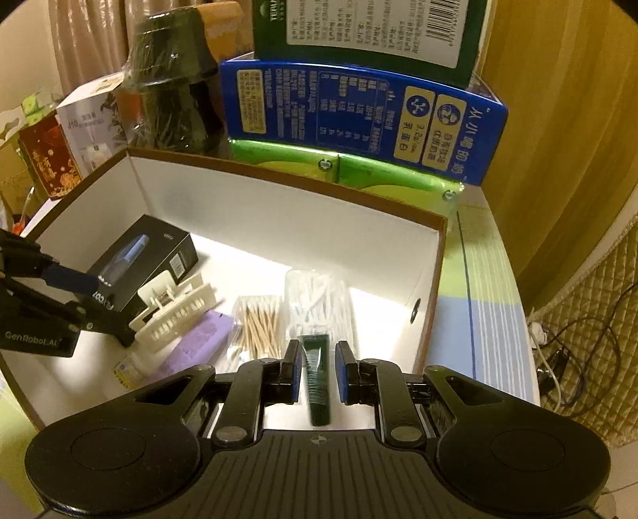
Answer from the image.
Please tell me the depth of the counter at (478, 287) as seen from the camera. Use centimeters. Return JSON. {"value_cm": 30.9}
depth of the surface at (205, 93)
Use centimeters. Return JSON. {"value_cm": 28.7}
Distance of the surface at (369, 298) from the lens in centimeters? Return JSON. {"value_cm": 29.1}
